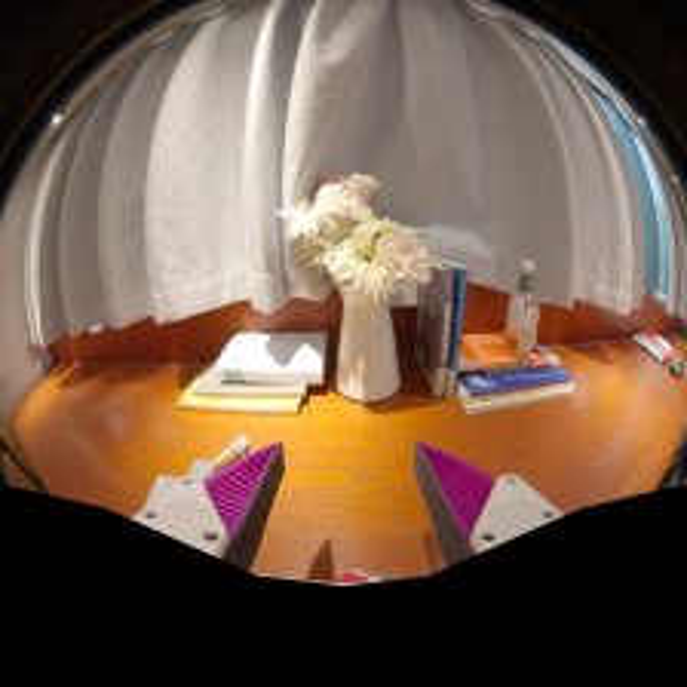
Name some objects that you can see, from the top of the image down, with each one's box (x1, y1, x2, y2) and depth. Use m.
white flower: [313, 184, 359, 218]; 0.364 m
white flower: [279, 199, 319, 242]; 0.360 m
white flower: [325, 242, 399, 301]; 0.341 m
clear glass bottle: [506, 261, 540, 356]; 0.454 m
book: [445, 264, 469, 396]; 0.386 m
book: [414, 267, 454, 396]; 0.433 m
white vase: [334, 288, 402, 402]; 0.462 m
book: [215, 331, 325, 386]; 0.528 m
book: [457, 331, 561, 374]; 0.508 m
book: [457, 368, 574, 399]; 0.459 m
book: [193, 368, 307, 399]; 0.532 m
book: [457, 383, 574, 414]; 0.422 m
book: [178, 383, 304, 414]; 0.488 m

